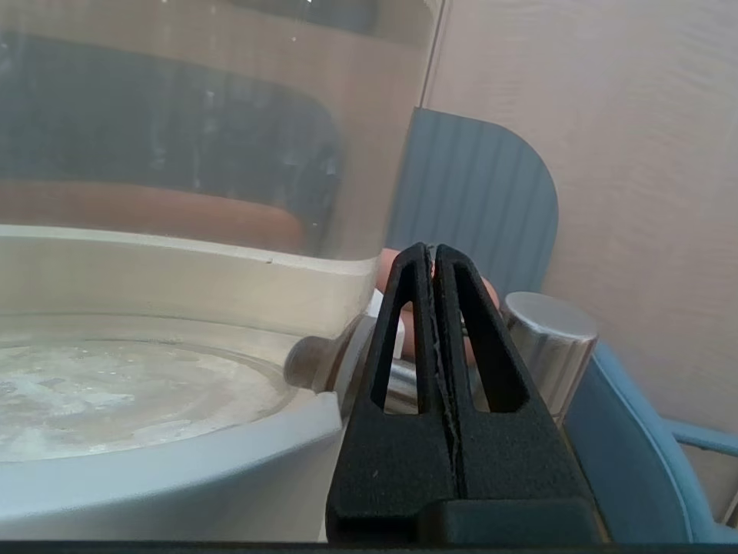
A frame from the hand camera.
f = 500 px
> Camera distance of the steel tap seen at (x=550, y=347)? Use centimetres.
about 12.4 centimetres
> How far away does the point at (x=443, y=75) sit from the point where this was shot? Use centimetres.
about 95.7 centimetres
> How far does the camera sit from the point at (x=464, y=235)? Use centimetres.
about 101.2 centimetres
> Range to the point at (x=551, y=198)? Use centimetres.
about 95.3 centimetres
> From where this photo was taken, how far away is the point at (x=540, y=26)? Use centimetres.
about 89.7 centimetres
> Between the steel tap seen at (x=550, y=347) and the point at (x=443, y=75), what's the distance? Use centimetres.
about 93.0 centimetres
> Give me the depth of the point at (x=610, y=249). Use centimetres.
about 96.5 centimetres
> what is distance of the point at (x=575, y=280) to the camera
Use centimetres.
about 99.8 centimetres
